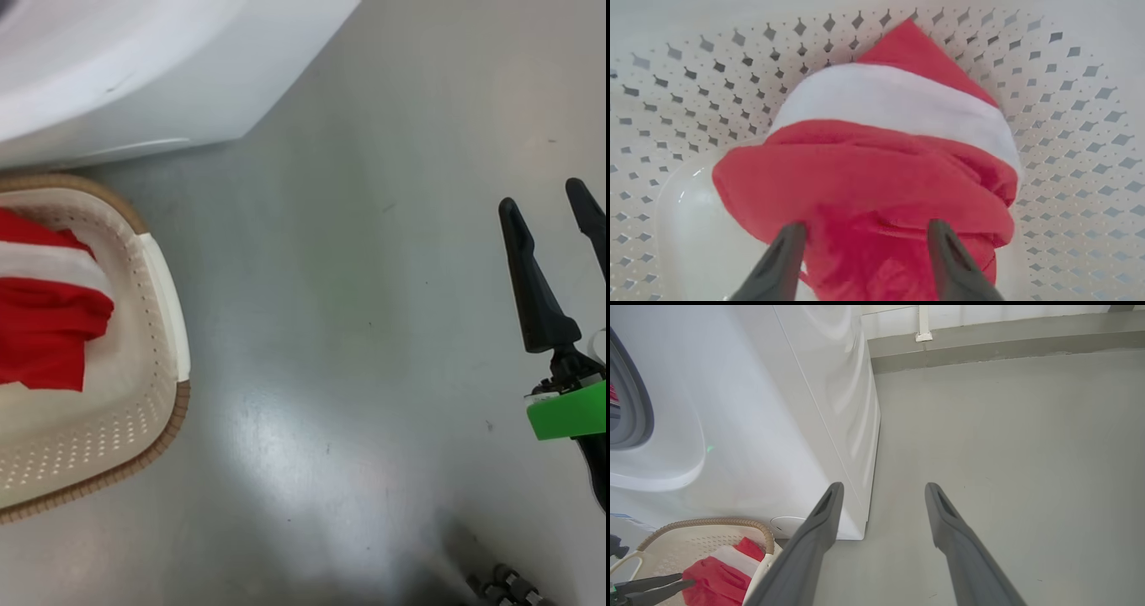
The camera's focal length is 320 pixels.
Input: Okay, the spot at pixel (686,210) versus the spot at pixel (616,271): which one's closer to the camera?
Output: The spot at pixel (616,271)
Input: does the spot at pixel (680,200) sit further than 40 cm away from the lens
True or false?
Output: False
Input: If I'm looking through this camera, how far away is the spot at pixel (1027,221) in centimetres?
Output: 20 cm
Input: How far away from the viewer does the spot at pixel (684,295) sit in centimetres?
Output: 20 cm
Input: Camera-to-spot at pixel (1033,198) range in centimetres?
Output: 19 cm
Input: How far away does the spot at pixel (674,238) sit from the point where this was shot in centimetres?
Output: 20 cm
Input: Tell me how far it is between the spot at pixel (680,200) and the spot at pixel (674,238). In centimetres, please.
Output: 3 cm
Input: dist the spot at pixel (1027,221) to the spot at pixel (616,271) in centimetres?
Output: 25 cm
